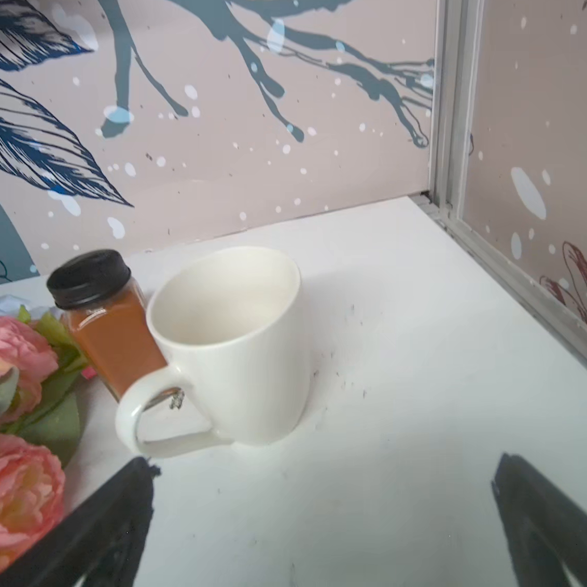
To get my fingers lined up with the brown jar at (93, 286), which way and how far do I move sideways?
[a] 141 mm to the left
[b] 141 mm to the right

a

if the hand moves 60 mm straight ahead, does it still fall short of the brown jar
[a] Yes
[b] No

a

